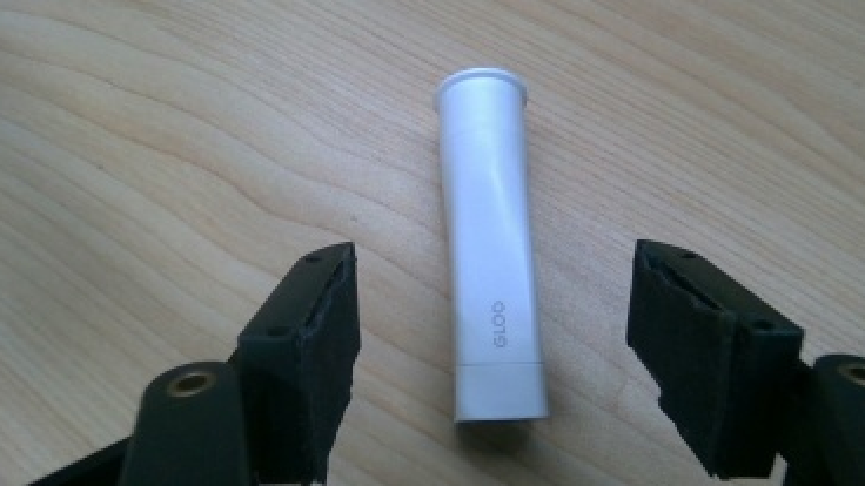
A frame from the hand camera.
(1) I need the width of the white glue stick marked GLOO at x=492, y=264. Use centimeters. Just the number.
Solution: 1.9
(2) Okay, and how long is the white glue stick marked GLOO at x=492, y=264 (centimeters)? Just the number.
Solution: 8.9
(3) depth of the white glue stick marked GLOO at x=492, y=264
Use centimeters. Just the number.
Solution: 12.1
